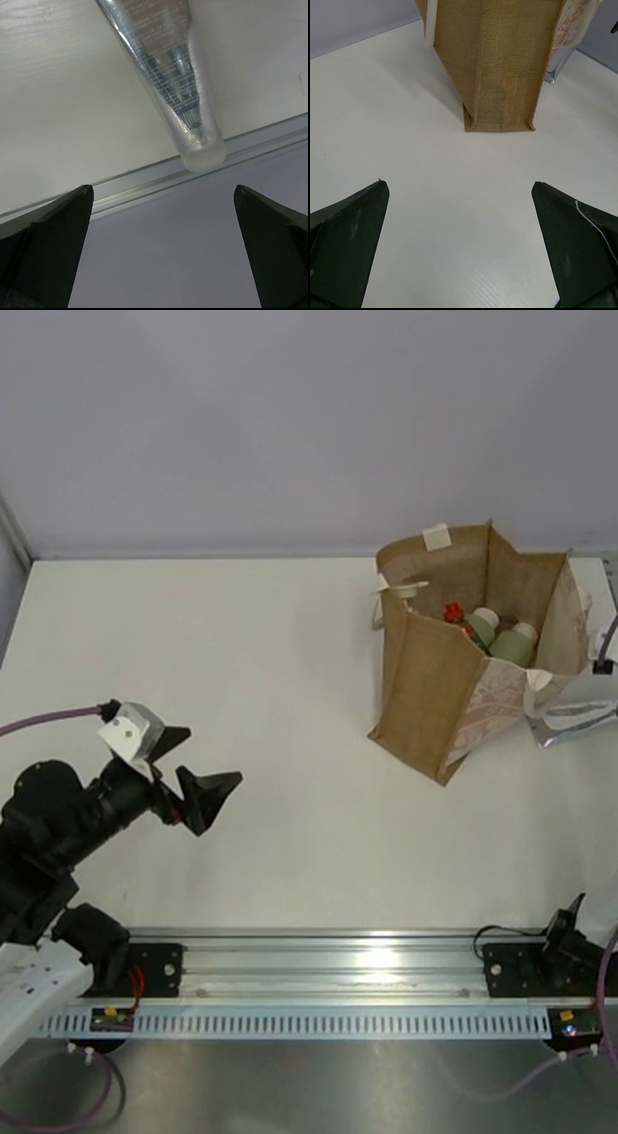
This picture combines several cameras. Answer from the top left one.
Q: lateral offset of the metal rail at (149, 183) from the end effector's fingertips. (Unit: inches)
left: 0.7 in

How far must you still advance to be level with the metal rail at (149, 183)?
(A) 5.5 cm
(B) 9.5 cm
B

